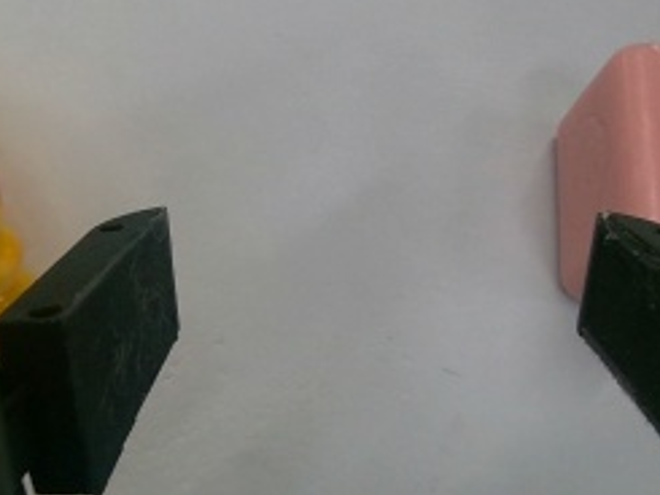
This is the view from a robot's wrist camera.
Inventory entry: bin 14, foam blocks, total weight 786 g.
**Question:** What distance is point (214, 399) from the camera at in cm?
**Answer:** 18.4 cm

**Question:** Report the depth value at point (540, 399). Report lengths in cm.
**Answer:** 19.2 cm

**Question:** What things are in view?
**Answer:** Pink block, yellow object, black gripper fingers, pale surface

**Question:** Find the depth of the pink block at (634, 151). Report lengths in cm.
**Answer:** 17.6 cm

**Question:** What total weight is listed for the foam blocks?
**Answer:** The listed total weight is 786 g.

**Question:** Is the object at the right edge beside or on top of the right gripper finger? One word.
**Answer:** Beside

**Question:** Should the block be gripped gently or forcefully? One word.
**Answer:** Gently

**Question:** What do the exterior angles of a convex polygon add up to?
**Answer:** 360 degrees

**Question:** Say the depth of point (284, 232). Report lengths in cm.
**Answer:** 21.0 cm

